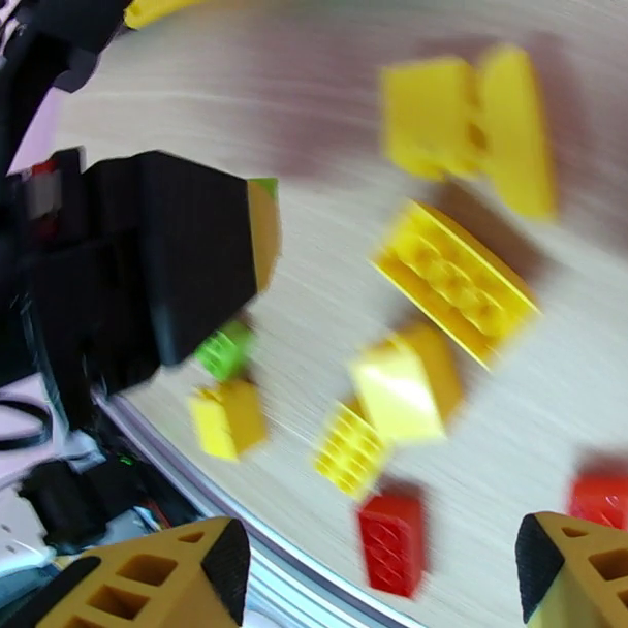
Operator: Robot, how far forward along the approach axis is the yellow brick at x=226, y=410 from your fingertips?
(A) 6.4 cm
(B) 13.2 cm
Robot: B
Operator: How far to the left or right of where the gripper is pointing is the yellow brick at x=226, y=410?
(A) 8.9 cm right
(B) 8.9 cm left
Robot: B
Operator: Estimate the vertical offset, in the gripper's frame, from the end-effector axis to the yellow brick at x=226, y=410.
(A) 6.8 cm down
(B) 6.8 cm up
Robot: A
